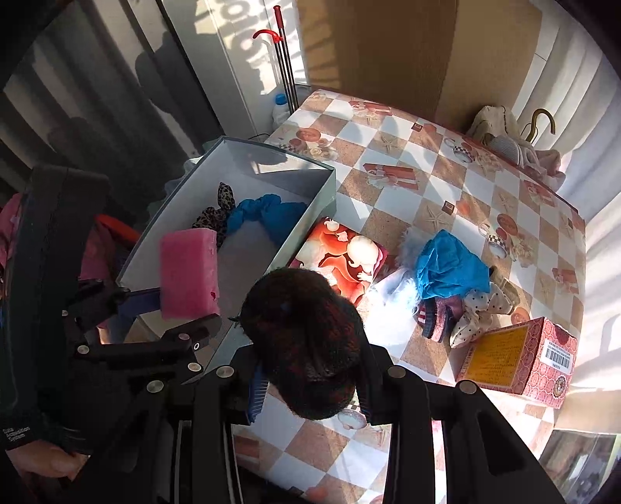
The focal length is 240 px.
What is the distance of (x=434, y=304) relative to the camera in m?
0.270

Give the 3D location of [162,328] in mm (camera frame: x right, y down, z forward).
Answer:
(-197, 82, 263)

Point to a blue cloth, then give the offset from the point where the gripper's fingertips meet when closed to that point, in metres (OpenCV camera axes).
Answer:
(446, 268), offset (0.148, -0.033, 0.108)

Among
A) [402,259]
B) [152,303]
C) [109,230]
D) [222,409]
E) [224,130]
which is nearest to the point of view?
[222,409]

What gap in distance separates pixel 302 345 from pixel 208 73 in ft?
3.907

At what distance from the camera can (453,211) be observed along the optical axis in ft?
1.144

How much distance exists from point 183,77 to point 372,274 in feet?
3.980

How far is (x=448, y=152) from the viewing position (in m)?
0.389

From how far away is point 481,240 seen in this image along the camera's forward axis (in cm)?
32.7

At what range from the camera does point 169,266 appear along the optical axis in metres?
0.161

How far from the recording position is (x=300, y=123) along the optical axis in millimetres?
454

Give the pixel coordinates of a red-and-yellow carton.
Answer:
(520, 357)

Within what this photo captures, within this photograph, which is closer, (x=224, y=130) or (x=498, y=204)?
(x=498, y=204)

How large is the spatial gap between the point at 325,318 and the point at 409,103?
0.731m

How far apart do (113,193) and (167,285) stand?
43.25 inches

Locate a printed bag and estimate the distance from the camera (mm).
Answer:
(342, 256), 273 mm

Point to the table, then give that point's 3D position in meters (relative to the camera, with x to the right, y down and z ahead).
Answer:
[427, 186], at (0.201, -0.138, 0.371)

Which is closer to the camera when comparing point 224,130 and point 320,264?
point 320,264

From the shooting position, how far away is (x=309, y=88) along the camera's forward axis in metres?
0.894

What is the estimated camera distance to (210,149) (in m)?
0.323

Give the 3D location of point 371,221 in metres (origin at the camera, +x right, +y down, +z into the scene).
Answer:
(0.091, -0.068, 0.360)
